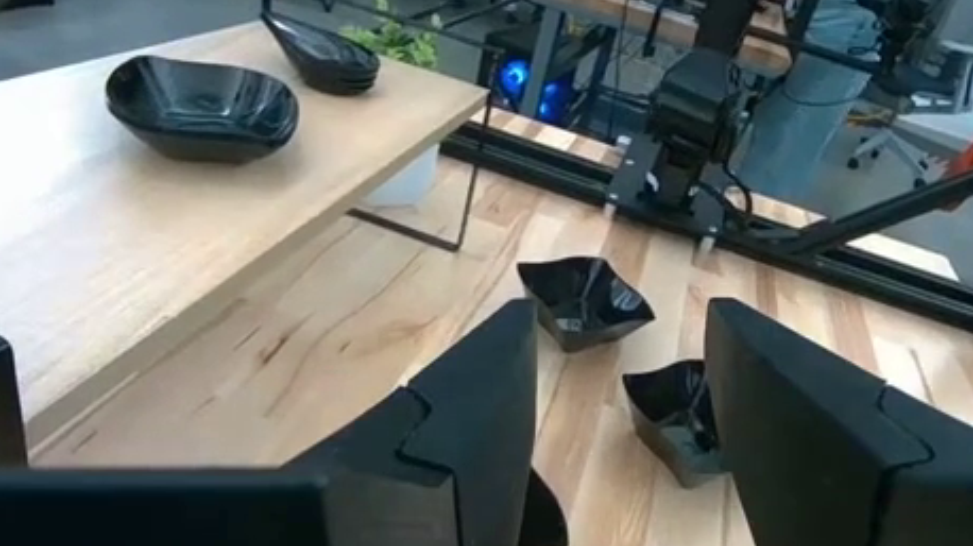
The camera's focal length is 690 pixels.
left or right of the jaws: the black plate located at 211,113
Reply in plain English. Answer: With the gripper as reference, the black plate located at 211,113 sits to the left.
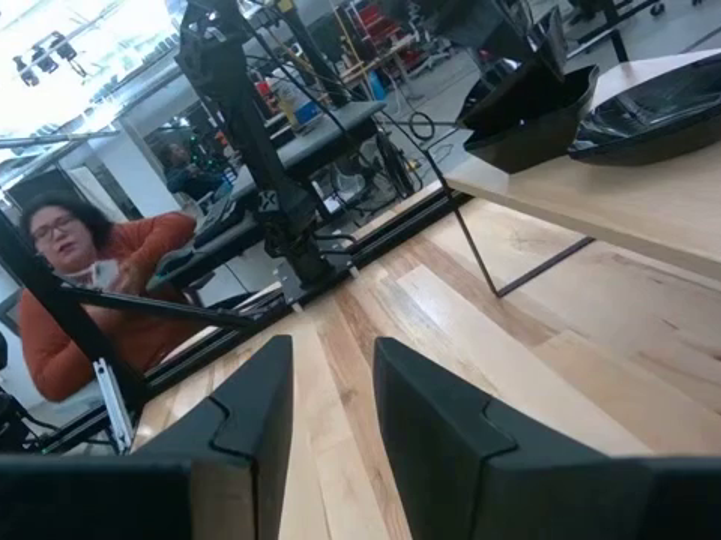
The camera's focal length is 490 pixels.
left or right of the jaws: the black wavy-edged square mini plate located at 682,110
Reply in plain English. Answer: With the gripper as reference, the black wavy-edged square mini plate located at 682,110 sits to the right.
